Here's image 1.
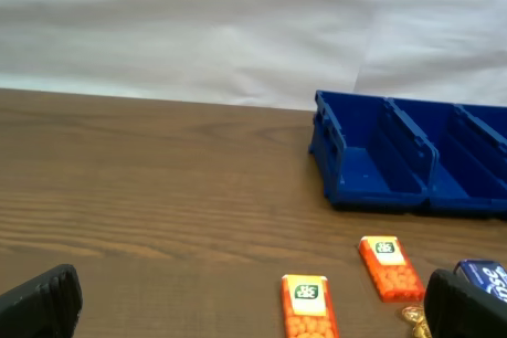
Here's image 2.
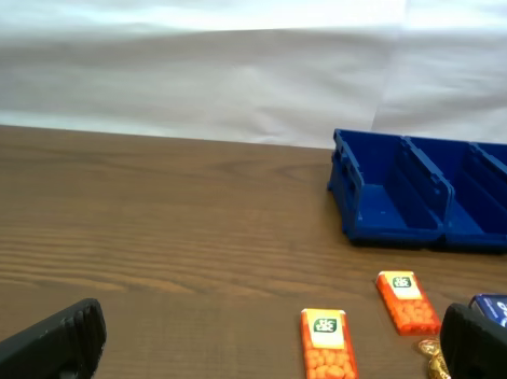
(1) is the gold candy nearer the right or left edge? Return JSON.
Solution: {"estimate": "right"}
